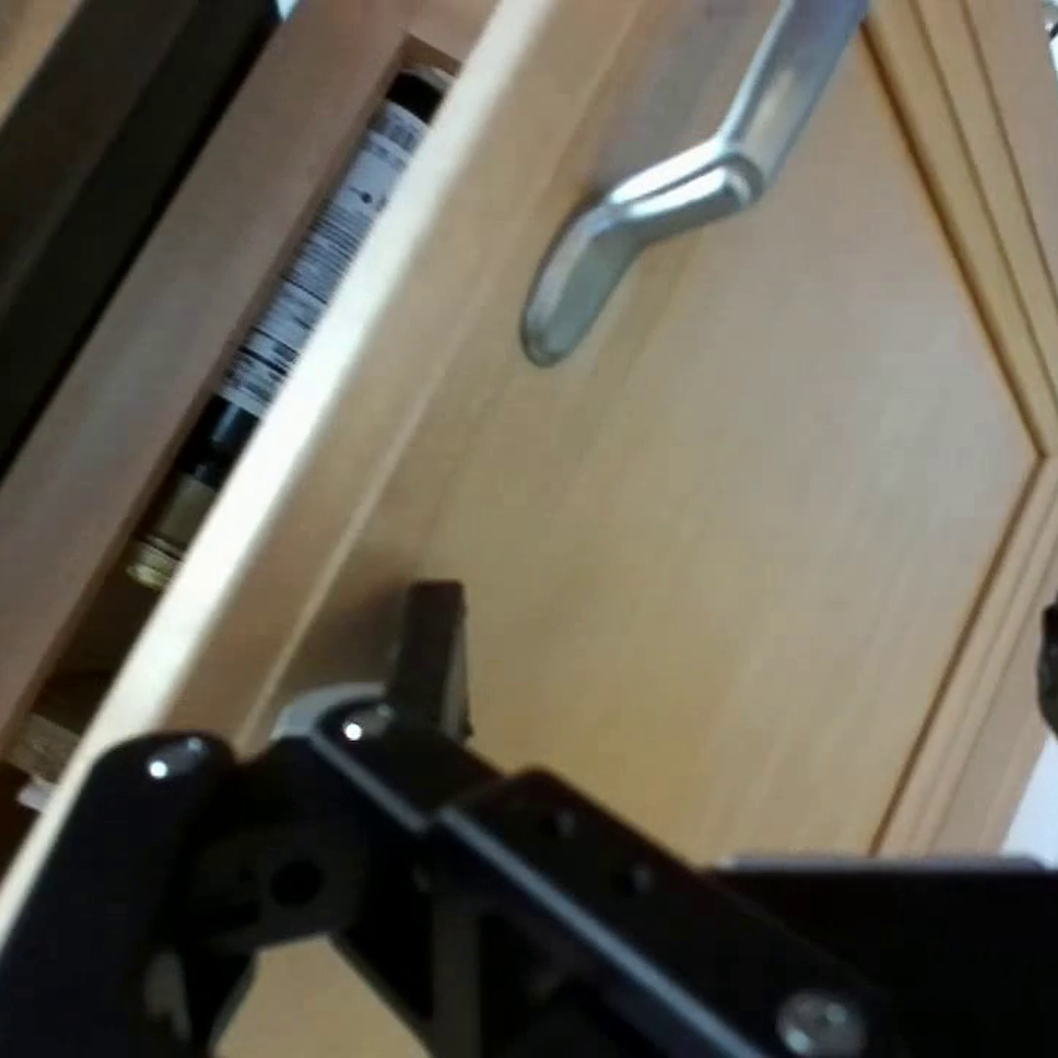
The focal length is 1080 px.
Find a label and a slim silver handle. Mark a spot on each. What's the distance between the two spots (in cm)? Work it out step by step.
Label: at (260, 354), depth ≈ 42.3 cm
Slim silver handle: at (698, 185), depth ≈ 16.9 cm
Gap across the image ≈ 13.9 cm
Depth gap = 42.3 - 16.9 = 25.4 cm
Distance = √(gap across the image² + depth gap²) = √(13.9² + 25.4²) = 29.0 cm
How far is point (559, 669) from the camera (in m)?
0.216
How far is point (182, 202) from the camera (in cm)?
39.3
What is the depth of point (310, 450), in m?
0.147
